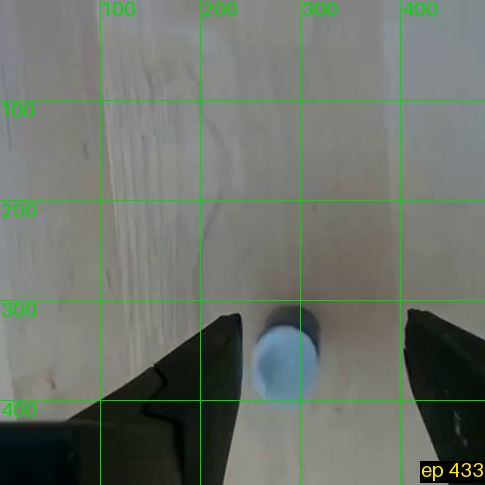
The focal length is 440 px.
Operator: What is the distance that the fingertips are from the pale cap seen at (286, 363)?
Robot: ~0.013 meters
